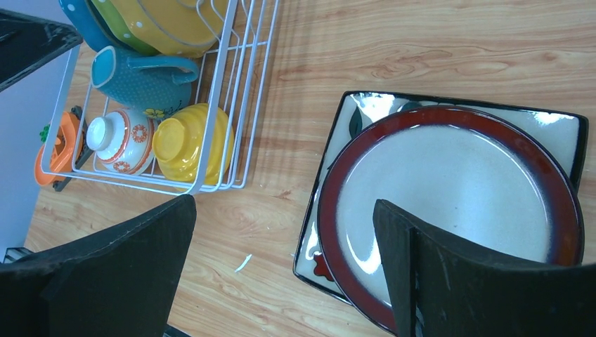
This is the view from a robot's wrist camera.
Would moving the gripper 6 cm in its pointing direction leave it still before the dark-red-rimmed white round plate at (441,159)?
yes

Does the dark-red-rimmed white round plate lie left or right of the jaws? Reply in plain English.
Relative to my fingers, the dark-red-rimmed white round plate is on my right.

